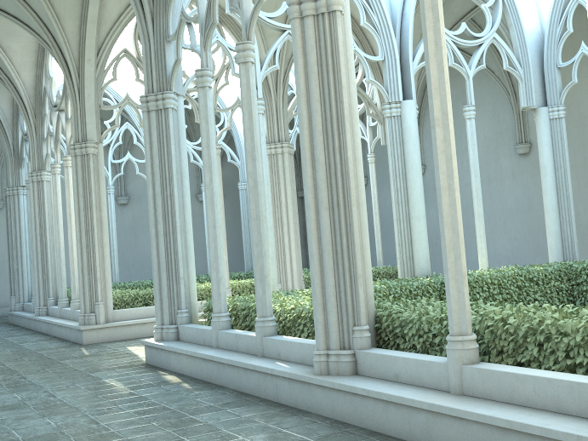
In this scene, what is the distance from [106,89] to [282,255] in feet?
34.1

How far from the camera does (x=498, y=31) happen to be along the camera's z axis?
21.0m

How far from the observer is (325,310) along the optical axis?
286 inches

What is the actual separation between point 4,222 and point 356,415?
896 inches

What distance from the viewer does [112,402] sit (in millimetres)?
8511

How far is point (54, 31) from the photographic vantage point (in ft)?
49.6

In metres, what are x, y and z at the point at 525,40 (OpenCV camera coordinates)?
(4.65, -3.62, 15.26)

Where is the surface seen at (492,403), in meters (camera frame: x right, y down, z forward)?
(1.43, 1.31, 5.52)

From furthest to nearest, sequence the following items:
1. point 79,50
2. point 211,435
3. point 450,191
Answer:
point 79,50 → point 211,435 → point 450,191

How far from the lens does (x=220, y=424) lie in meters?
7.03

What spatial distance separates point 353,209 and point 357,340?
4.03ft

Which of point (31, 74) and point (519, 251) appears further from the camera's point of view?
point (519, 251)

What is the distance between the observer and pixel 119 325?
15194 millimetres

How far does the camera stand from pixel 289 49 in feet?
57.6

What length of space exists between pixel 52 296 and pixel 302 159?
13.6 meters

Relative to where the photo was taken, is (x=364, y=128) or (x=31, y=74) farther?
(x=364, y=128)

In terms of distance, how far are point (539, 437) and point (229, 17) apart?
1416 centimetres

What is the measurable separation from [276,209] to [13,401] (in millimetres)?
9366

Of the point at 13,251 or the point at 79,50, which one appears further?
the point at 13,251

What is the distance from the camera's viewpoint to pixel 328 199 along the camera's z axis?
7.26 m

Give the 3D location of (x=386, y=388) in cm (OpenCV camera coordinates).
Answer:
(77, 139, 633)

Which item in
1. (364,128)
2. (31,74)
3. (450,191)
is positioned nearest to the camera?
(450,191)

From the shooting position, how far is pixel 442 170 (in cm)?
597
